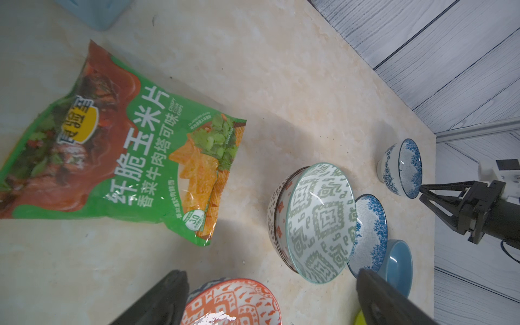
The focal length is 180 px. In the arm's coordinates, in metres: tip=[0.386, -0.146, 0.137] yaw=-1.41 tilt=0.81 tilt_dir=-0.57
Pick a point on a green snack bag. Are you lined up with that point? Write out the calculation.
Green snack bag: at (125, 152)
Where the gripper would land if lowered vertically: (207, 236)
Gap right in the picture: about -0.066 m
Gap up in the picture: about 0.066 m
Picture right, in the arm's axes = (cos(yaw), sin(yaw)) = (cos(-1.41), sin(-1.41)) = (0.160, -0.987)
Picture up, in the arm's axes = (-sin(yaw), cos(yaw)) = (0.987, 0.160)
Move = gap right * picture right + gap up * picture up = -0.066 * (0.160, -0.987) + 0.066 * (0.987, 0.160) = (0.055, 0.076) m
Goal = tip + move = (0.386, -0.146) + (0.055, 0.076) = (0.441, -0.070) m
Distance to move = sqrt(0.055^2 + 0.076^2) = 0.094 m
Lined up (within 0.02 m)? 0.094 >= 0.02, so no
